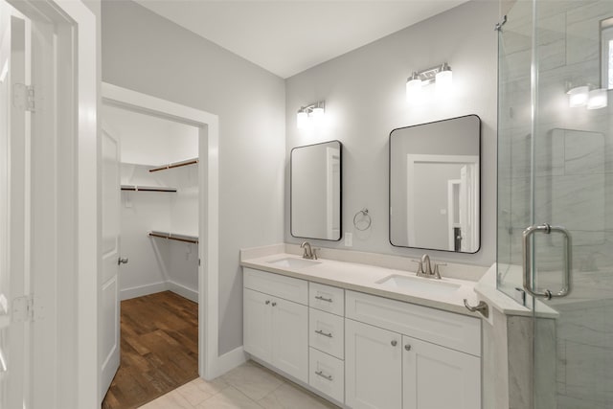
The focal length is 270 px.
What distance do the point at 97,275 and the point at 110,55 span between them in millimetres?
1390

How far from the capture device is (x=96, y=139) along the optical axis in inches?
42.0

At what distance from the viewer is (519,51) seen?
1.20 meters

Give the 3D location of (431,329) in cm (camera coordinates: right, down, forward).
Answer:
(66, 66, 144)

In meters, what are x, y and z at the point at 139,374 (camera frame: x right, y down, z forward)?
(-1.35, 1.37, 2.20)

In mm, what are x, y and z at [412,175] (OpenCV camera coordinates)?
(795, -216, 2049)

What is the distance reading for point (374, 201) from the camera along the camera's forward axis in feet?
7.46

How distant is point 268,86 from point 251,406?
8.91ft

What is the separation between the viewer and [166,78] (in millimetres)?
1960

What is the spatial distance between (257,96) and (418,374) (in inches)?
99.1

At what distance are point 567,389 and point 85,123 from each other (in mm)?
1953

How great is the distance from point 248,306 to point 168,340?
1080 mm

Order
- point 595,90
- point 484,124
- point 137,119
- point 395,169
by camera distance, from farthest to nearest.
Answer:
1. point 137,119
2. point 395,169
3. point 484,124
4. point 595,90

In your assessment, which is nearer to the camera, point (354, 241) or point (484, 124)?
point (484, 124)

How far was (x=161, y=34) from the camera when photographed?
1943 mm

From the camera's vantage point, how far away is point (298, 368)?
2004 millimetres

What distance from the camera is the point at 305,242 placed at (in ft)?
8.60

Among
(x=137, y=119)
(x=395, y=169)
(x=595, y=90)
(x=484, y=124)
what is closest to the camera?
(x=595, y=90)

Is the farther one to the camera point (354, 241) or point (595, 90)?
point (354, 241)

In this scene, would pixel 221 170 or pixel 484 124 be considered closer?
pixel 484 124

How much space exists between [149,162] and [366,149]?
343 centimetres

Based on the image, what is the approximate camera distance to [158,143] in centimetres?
426

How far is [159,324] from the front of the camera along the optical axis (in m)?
3.13
